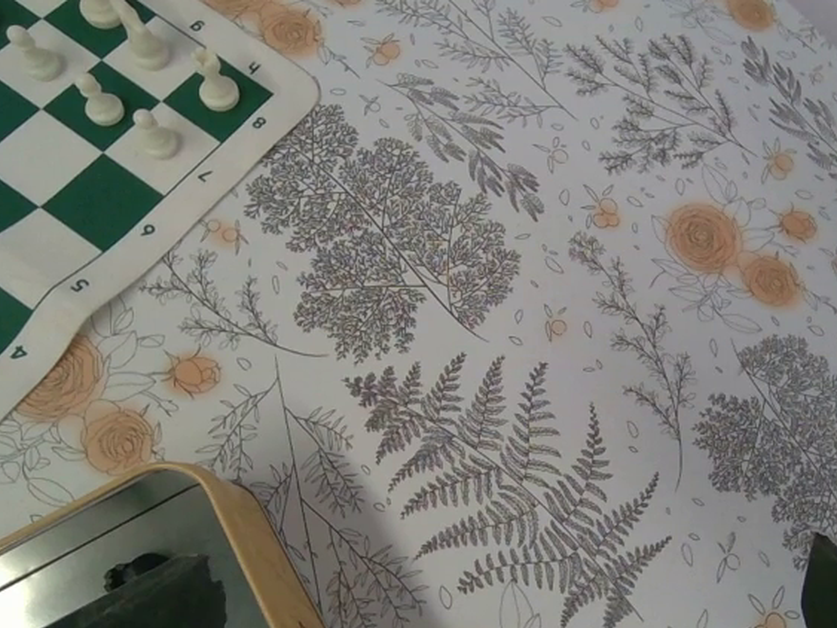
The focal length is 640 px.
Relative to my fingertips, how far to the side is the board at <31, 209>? 8.8 in left, approximately.
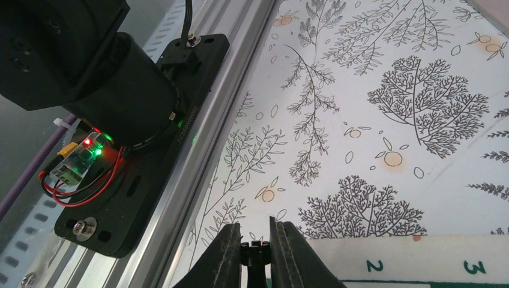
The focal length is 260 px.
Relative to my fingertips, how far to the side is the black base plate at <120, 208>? 3.6 in left, approximately.
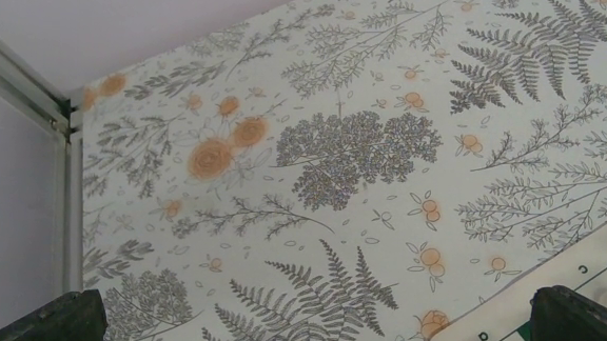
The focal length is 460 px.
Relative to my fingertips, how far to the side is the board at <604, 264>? 7.0 in right, approximately.
